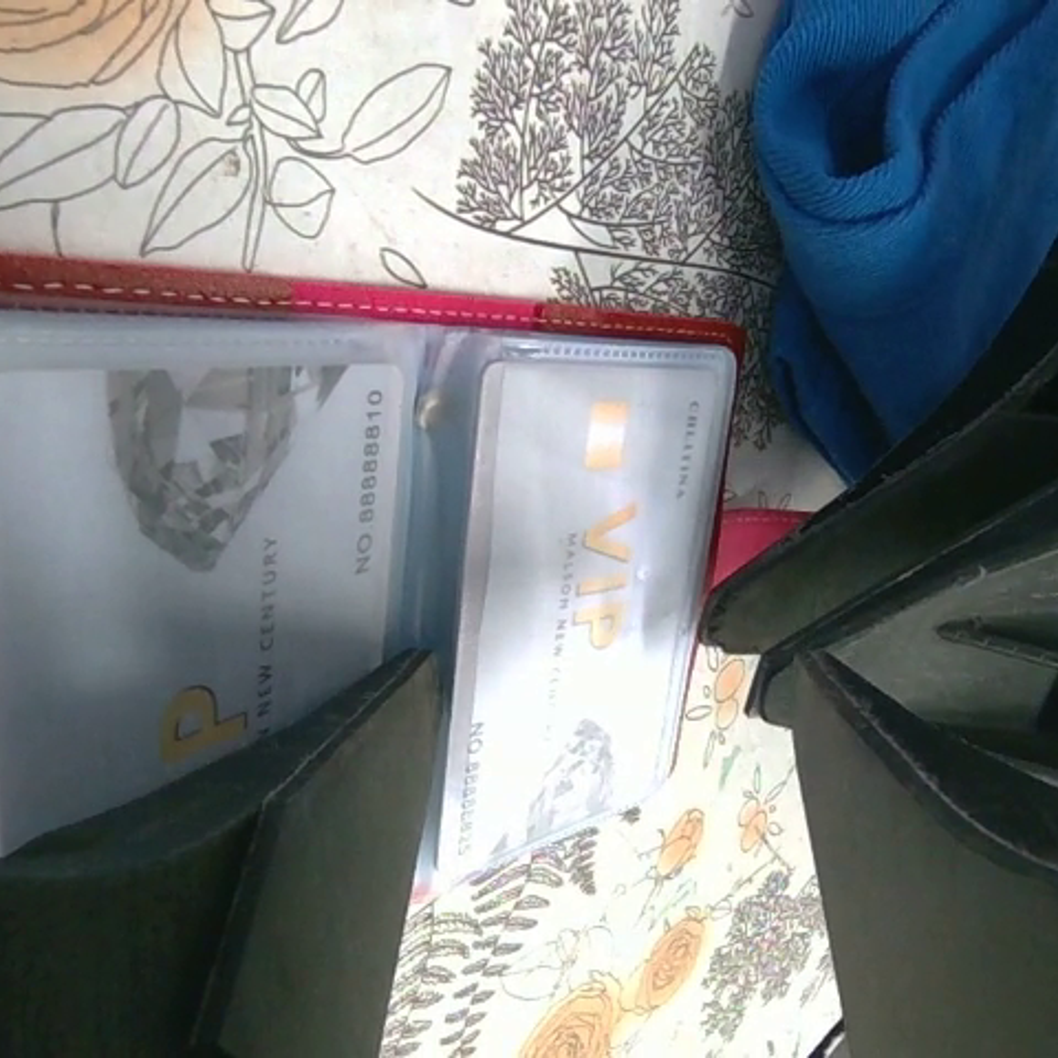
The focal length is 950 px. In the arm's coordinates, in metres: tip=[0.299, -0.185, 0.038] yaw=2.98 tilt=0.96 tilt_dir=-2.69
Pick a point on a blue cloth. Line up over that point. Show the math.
Blue cloth: pixel (966, 120)
Going straight down, the gripper lands at: (526, 619)
Offset right in the image ~ 0.099 m
Offset up in the image ~ 0.081 m
Image right, in the arm's axes = (cos(yaw), sin(yaw)) = (cos(2.98), sin(2.98)) = (-0.987, 0.161)
Image up, in the arm's axes = (-sin(yaw), cos(yaw)) = (-0.161, -0.987)
Move = offset right * image right + offset up * image up = 0.099 * (-0.987, 0.161) + 0.081 * (-0.161, -0.987) = (-0.111, -0.064) m
Goal = tip + move = (0.299, -0.185) + (-0.111, -0.064) = (0.188, -0.249) m
Length of the move = sqrt((-0.111)**2 + (-0.064)**2) = 0.128 m
Lined up already (within 0.02 m)? 0.128 >= 0.02, so no
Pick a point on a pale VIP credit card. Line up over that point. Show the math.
Pale VIP credit card: pixel (195, 505)
Going straight down, the gripper lands at: (526, 619)
Offset right in the image ~ -0.053 m
Offset up in the image ~ 0.036 m
Image right, in the arm's axes = (cos(yaw), sin(yaw)) = (cos(2.98), sin(2.98)) = (-0.987, 0.161)
Image up, in the arm's axes = (-sin(yaw), cos(yaw)) = (-0.161, -0.987)
Move = offset right * image right + offset up * image up = -0.053 * (-0.987, 0.161) + 0.036 * (-0.161, -0.987) = (0.047, -0.044) m
Goal = tip + move = (0.299, -0.185) + (0.047, -0.044) = (0.346, -0.229) m
Length of the move = sqrt(0.047**2 + (-0.044)**2) = 0.064 m
Lined up already (within 0.02 m)? 0.064 >= 0.02, so no
